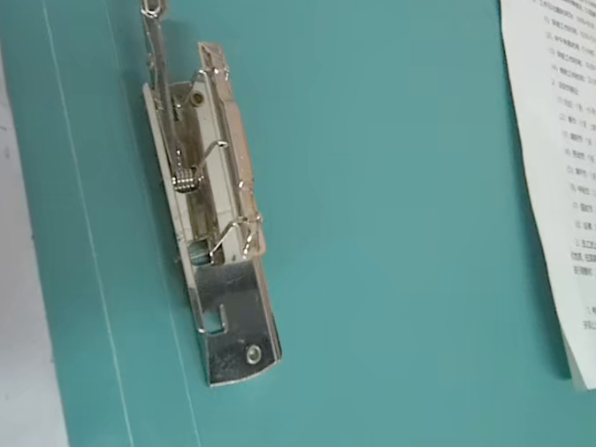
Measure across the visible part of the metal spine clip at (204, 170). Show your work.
Physical size: about 3.0 cm
Opposite edges: (163, 180), (250, 160)
Size in pixels = sqrt((250 - 163)^2 + (180 - 160)^2) = 89 px
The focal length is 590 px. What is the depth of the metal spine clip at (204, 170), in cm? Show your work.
Distance = focal length * physical size / size in pixels = 590 * 3.0 / 89 = 19.9 cm
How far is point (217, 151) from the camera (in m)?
0.198
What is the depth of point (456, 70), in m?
0.303
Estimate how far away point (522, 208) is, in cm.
30.8
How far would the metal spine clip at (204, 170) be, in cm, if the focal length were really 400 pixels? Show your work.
Distance = focal length * physical size / size in pixels = 400 * 3.0 / 89 = 13.5 cm
